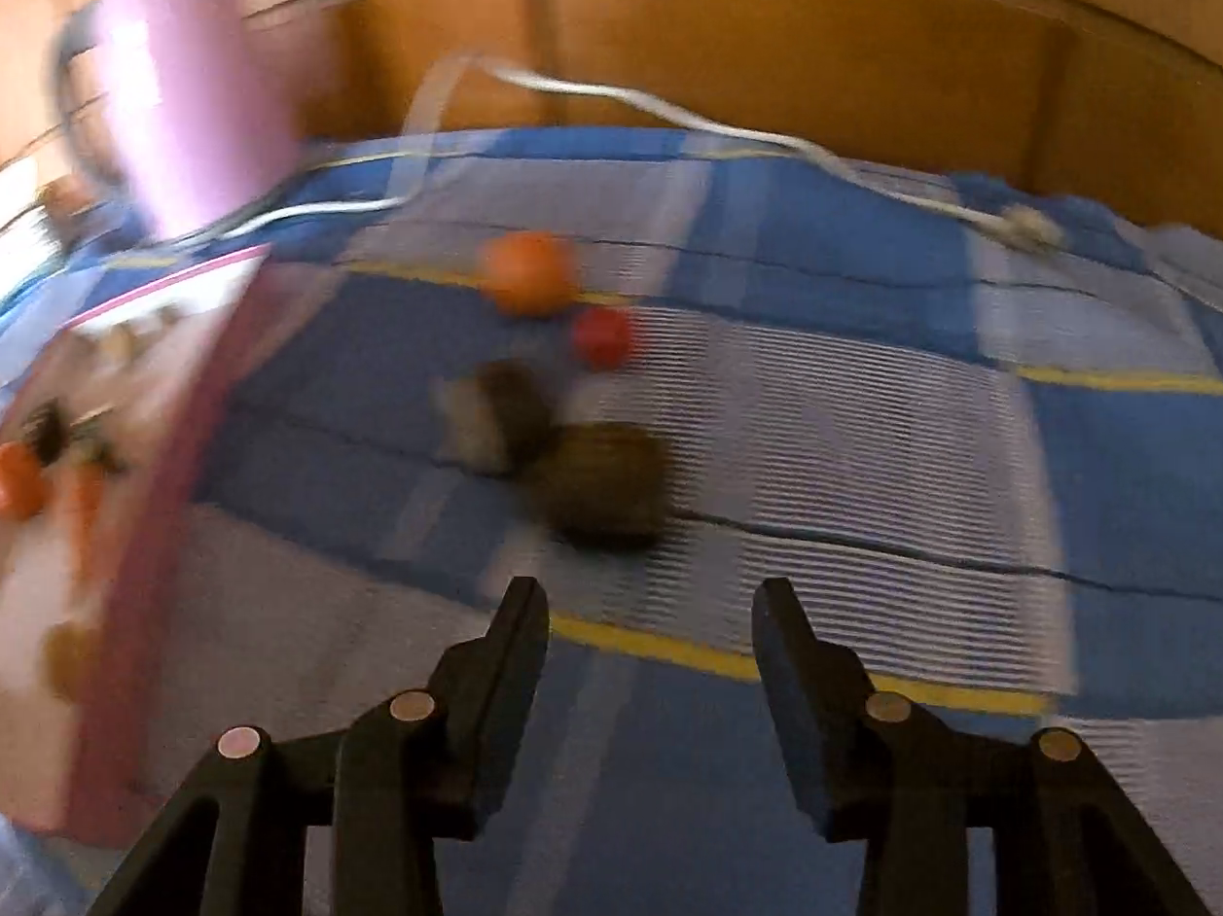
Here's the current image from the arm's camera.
the red fruit at 604,331, width
Measure in cm.
=> about 2.5 centimeters
